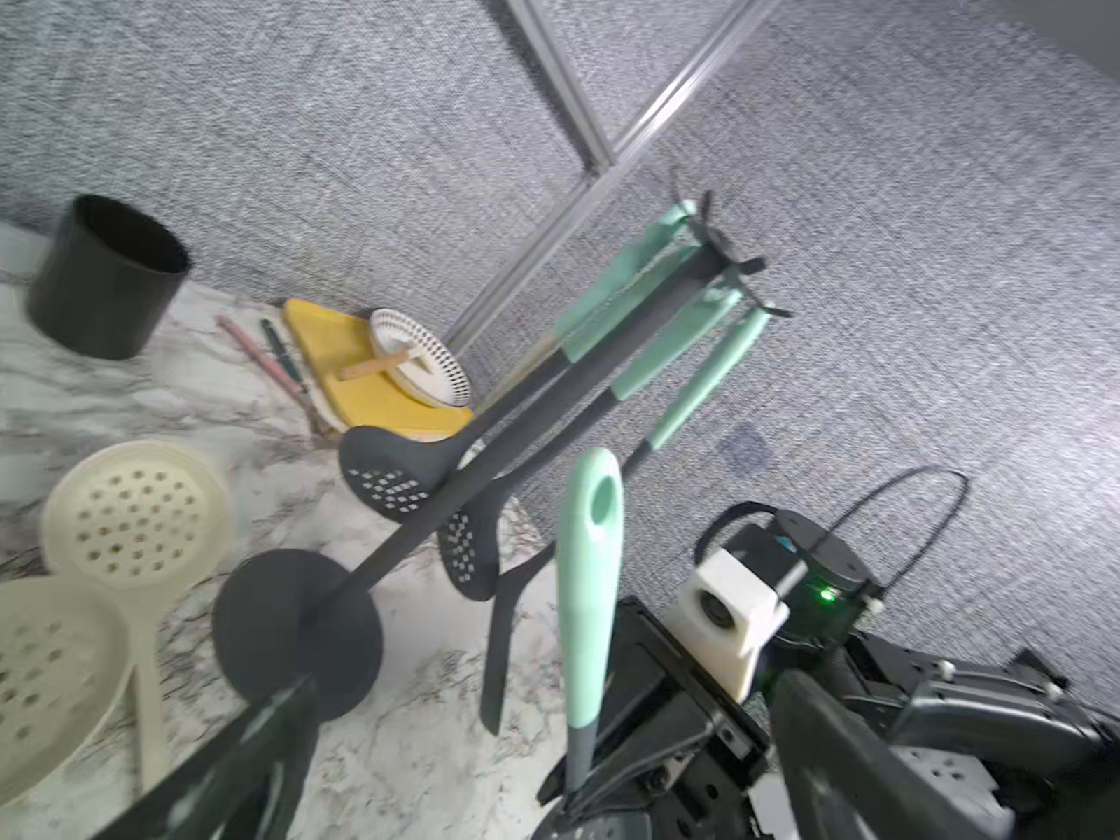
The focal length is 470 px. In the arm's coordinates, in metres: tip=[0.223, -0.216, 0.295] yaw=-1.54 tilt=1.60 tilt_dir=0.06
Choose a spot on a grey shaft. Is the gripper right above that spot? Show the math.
Grey shaft: at (579, 733)
Going straight down, the gripper lands: below the image
Error right in the image ≈ 0.074 m
Error up in the image ≈ 0.051 m
Image right, in the arm's axes = (cos(yaw), sin(yaw)) = (cos(-1.54), sin(-1.54)) = (0.031, -1.000)
Image up, in the arm's axes = (-sin(yaw), cos(yaw)) = (1.000, 0.031)
Move = error right × image right + error up × image up = 0.074 × (0.031, -1.000) + 0.051 × (1.000, 0.031) = (0.053, -0.072) m
New position = tip + move = (0.223, -0.216) + (0.053, -0.072) = (0.276, -0.288) m
Length of the move = √(0.053² + (-0.072)²) = 0.089 m
Lined up (within 0.02 m)? 0.089 ≥ 0.02, so no
